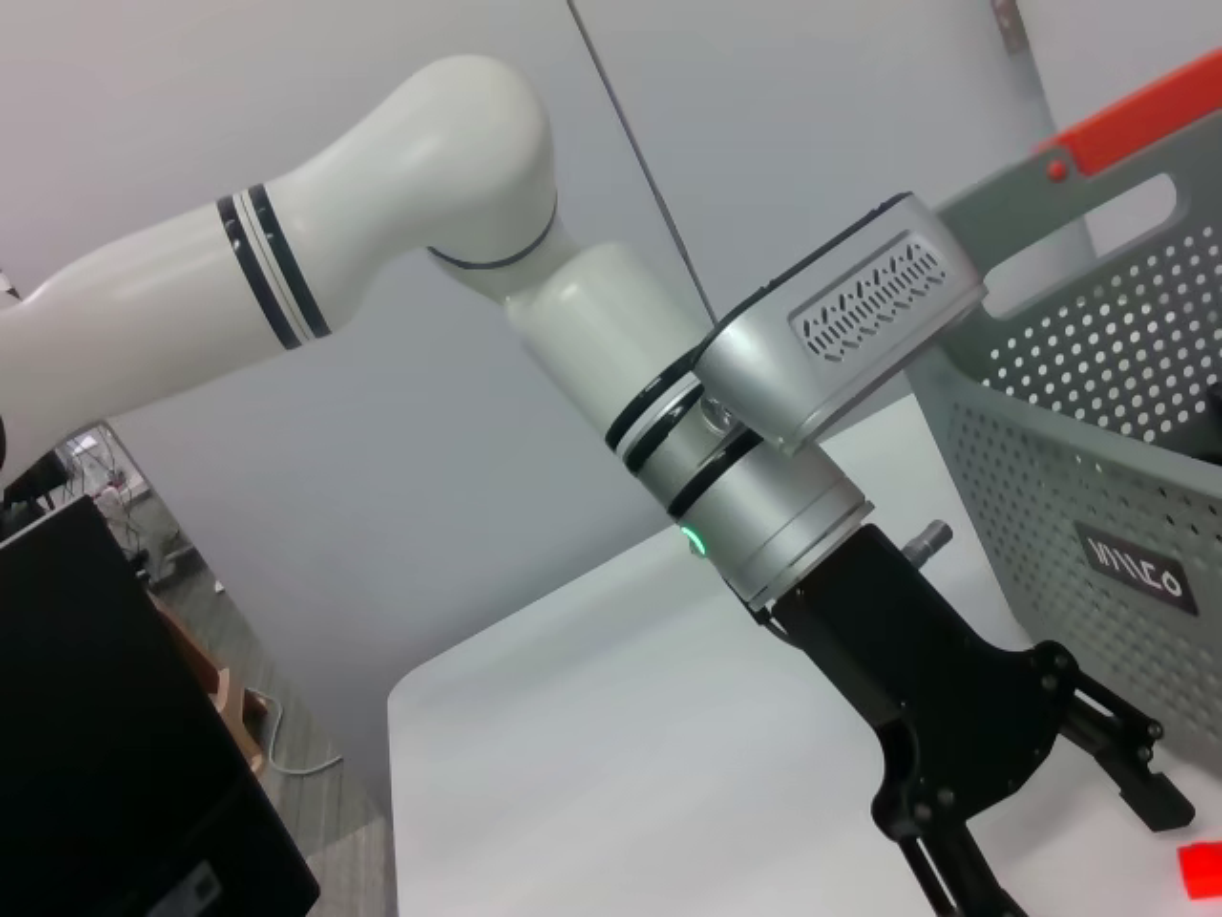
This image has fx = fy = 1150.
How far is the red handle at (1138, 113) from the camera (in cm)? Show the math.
Real size ≈ 2.3 cm
Edges: (1129, 96), (1153, 140)
Apparent size = sqrt((1153 - 1129)^2 + (140 - 96)^2) = 50 px
Distance from the camera = focal length * real size / apparent size = 1150 * 2.3 / 50 = 52.9 cm
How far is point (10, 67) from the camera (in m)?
0.678
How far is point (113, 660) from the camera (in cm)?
69.5
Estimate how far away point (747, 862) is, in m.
0.502
